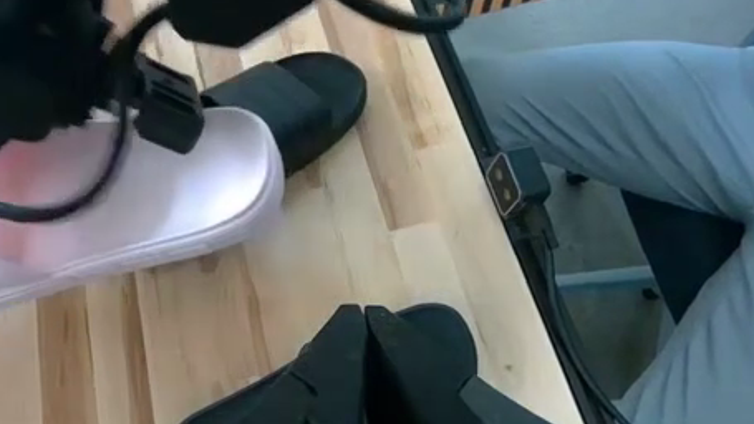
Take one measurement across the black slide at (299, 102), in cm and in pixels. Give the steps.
True size ~ 9.6 cm
Opposite edges: (257, 66), (341, 137)
Size in the image = sqrt((341 - 257)**2 + (137 - 66)**2) = 110 px
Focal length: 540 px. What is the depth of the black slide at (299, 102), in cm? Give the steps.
Distance from the camera = focal length * true size / size in the image = 540 * 9.6 / 110 = 47.1 cm
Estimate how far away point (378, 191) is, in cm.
47.9
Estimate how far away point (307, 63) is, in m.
0.498
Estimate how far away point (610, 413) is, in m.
0.395
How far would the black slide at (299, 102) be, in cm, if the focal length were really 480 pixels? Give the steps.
Distance from the camera = focal length * true size / size in the image = 480 * 9.6 / 110 = 41.9 cm
